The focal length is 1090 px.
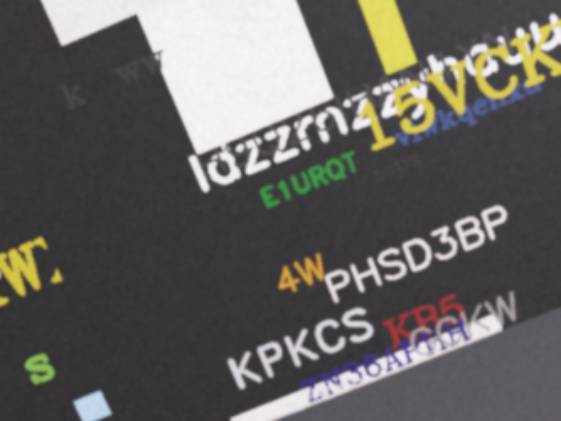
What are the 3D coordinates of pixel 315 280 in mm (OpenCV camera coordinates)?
(5, 10, 152)

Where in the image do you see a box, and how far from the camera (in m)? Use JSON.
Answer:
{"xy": [255, 76], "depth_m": 0.144}

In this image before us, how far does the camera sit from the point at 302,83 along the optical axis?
0.475 ft

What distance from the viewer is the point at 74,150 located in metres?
0.144

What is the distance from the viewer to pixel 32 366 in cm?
15.1

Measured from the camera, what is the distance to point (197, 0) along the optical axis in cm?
14.0

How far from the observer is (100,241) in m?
0.147

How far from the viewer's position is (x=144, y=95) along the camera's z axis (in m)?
0.143

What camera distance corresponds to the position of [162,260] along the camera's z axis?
0.149 metres

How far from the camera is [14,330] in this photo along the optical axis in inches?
5.87

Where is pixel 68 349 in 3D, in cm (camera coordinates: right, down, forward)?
(-3.0, 2.0, 15.1)
